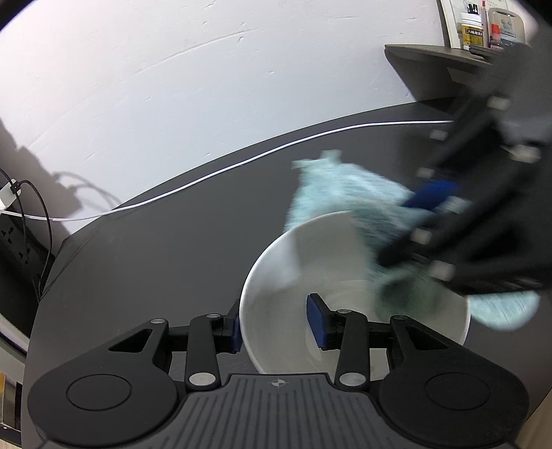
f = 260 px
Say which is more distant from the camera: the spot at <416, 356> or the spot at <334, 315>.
spot at <334, 315>
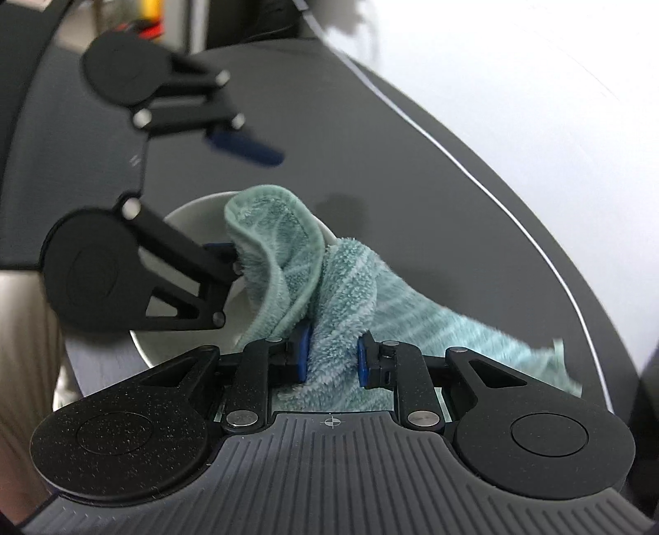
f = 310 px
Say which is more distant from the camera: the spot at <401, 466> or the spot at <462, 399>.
spot at <462, 399>
